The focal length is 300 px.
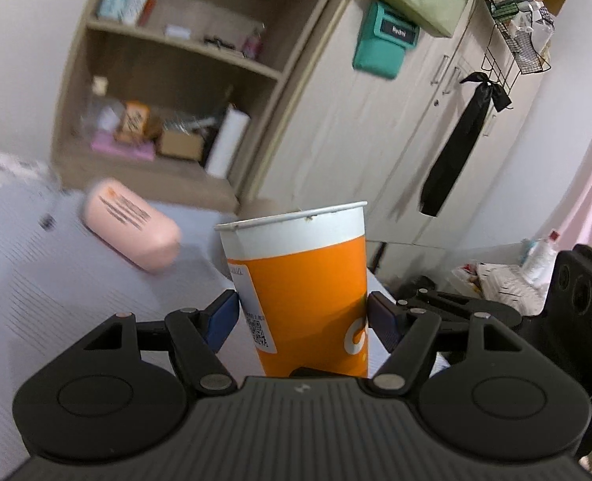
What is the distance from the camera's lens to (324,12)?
521 millimetres

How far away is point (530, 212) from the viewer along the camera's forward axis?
1038 millimetres

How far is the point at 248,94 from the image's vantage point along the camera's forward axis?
0.72 meters

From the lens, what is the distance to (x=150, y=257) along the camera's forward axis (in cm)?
26.2

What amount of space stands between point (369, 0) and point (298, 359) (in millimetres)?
696

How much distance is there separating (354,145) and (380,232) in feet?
1.24

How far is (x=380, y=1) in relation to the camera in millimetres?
473

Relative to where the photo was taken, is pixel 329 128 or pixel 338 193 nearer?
pixel 329 128

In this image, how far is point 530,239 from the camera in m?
1.02

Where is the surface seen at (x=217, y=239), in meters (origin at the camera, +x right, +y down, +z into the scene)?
(-0.105, -0.001, 0.384)

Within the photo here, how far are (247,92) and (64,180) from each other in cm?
52.8

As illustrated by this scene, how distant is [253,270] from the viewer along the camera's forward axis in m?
0.12

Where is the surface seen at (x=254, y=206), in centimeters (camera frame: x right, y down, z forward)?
(-5.2, -4.2, 36.4)

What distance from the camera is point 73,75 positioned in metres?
0.41

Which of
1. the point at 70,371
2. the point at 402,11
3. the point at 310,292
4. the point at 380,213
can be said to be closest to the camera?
the point at 70,371

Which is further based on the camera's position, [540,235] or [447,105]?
[540,235]

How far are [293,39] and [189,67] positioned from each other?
345 millimetres

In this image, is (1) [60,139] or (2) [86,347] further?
(1) [60,139]

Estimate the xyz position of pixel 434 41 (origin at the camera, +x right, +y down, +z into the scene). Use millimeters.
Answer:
(374, -531, 595)

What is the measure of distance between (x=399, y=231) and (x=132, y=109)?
0.97 m

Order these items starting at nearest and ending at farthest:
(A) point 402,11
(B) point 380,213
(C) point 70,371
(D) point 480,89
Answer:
(C) point 70,371 → (A) point 402,11 → (D) point 480,89 → (B) point 380,213

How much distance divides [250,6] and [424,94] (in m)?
0.57

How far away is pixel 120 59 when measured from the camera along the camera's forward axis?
61.1cm
